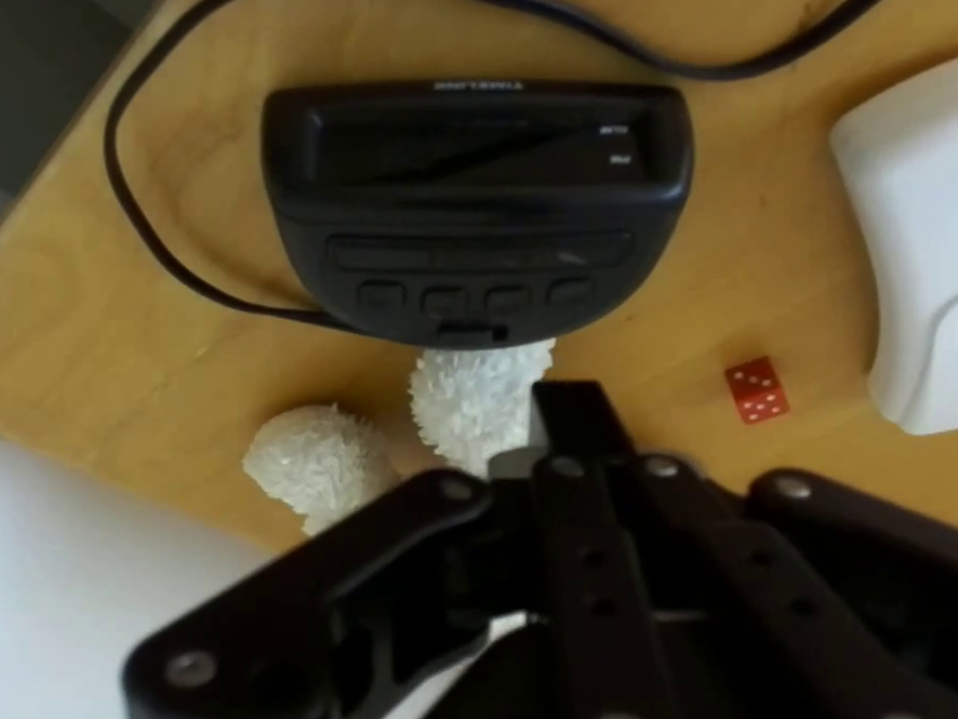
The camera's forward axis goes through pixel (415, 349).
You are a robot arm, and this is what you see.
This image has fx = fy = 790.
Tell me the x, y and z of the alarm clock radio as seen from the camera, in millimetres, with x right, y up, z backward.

(14, 30, -172)

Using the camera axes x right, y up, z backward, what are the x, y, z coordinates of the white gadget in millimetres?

(128, 27, -193)

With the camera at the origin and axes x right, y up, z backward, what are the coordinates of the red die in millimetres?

(115, -14, -267)

